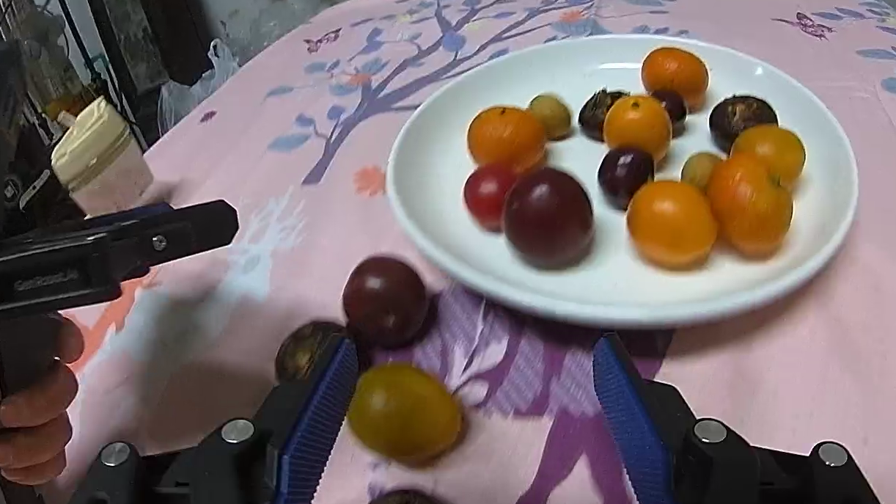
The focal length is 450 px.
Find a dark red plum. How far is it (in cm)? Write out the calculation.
Position in the image: (386, 301)
Opposite edges: (358, 264), (411, 344)
Span in the image = sqrt((411 - 358)^2 + (344 - 264)^2) = 96 px
Physical span: about 4.1 cm
Distance = focal length * physical span / span in the image = 450 * 4.1 / 96 = 19.2 cm
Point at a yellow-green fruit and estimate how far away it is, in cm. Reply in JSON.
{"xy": [405, 414], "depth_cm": 13.7}
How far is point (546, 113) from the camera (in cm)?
26.1
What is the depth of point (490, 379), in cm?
17.4
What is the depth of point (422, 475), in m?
0.149
